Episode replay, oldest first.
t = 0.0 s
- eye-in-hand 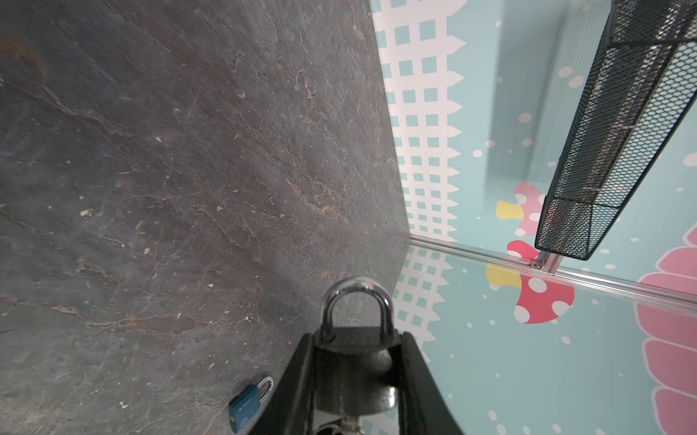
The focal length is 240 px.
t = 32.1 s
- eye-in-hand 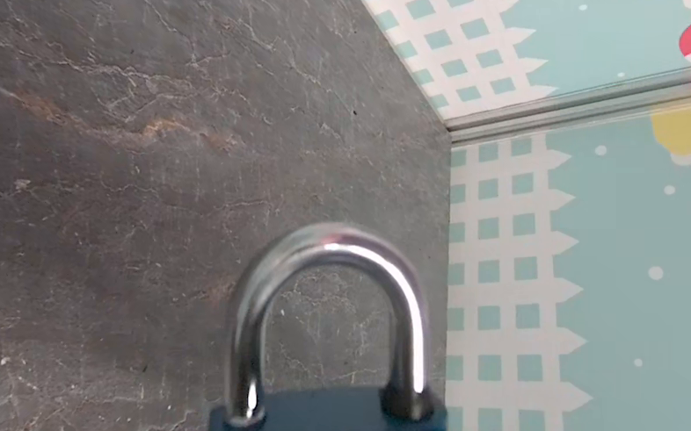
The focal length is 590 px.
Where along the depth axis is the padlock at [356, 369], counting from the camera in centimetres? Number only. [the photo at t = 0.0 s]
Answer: 7.7
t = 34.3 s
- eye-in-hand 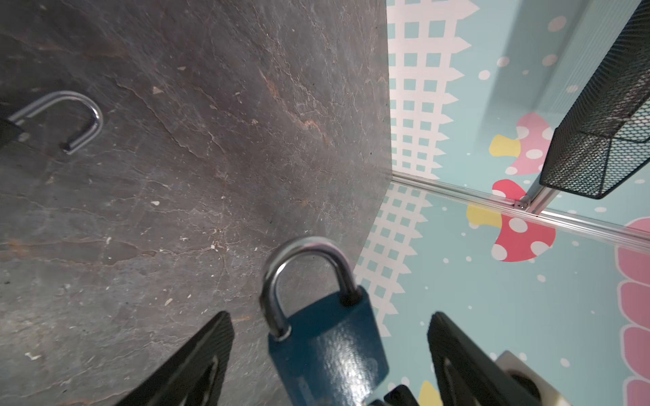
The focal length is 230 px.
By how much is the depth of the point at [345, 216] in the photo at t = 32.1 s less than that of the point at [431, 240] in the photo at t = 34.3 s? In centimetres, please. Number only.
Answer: 16.6
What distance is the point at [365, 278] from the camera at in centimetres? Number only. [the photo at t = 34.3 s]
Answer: 73.6
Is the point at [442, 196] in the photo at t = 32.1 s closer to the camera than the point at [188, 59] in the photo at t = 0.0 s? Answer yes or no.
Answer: no
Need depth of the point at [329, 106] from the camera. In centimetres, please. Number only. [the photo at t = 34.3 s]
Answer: 35.0
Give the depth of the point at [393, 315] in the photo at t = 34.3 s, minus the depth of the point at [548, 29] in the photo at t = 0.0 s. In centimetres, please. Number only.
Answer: 26.1
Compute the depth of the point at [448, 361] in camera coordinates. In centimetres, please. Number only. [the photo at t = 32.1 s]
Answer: 81.0
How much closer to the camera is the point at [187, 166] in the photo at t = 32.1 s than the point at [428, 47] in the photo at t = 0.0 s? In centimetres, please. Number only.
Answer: 9.7
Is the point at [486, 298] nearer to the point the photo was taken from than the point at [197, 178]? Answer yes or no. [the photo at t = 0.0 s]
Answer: no
